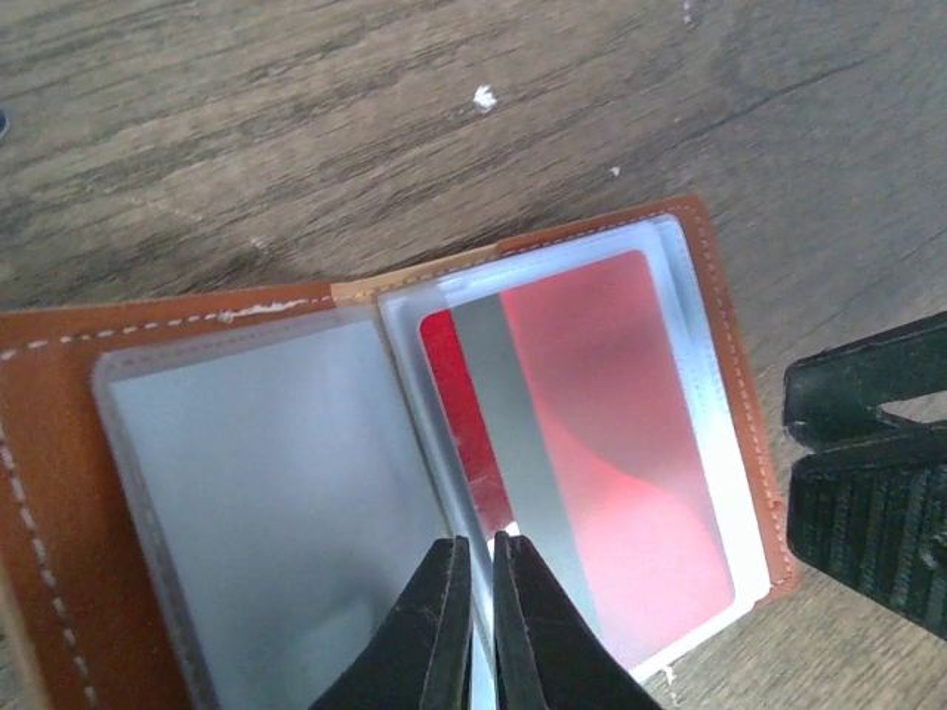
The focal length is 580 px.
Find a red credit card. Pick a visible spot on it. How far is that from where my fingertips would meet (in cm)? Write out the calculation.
Where the fingertips would meet: pixel (483, 571), depth ≈ 9.5 cm
Red credit card: pixel (557, 380), depth ≈ 11.7 cm
Forward = object depth − fingertip depth = 11.7 − 9.5 = 2.2 cm
Right of the fingertips ≈ 1.5 cm
Down from the fingertips ≈ -3.0 cm
Total distance = √(forward² + right² + down²) = √(2.2² + 1.5² + (-3.0)²) = 4.0 cm
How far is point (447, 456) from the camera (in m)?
0.111
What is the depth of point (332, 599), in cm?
10.1
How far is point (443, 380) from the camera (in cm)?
11.0
